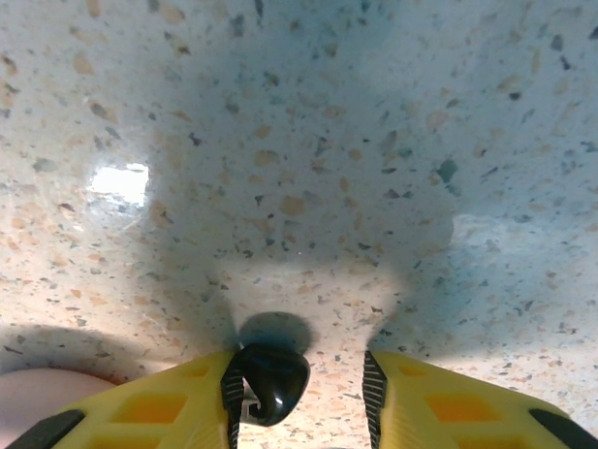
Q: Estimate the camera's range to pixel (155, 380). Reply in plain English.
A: Looks like 7.4 cm.
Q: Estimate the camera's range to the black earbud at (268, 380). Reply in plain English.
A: Looks like 8.3 cm.
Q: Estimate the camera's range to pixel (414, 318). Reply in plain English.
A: Looks like 8.5 cm.
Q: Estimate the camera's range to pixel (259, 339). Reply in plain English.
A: Looks like 8.8 cm.
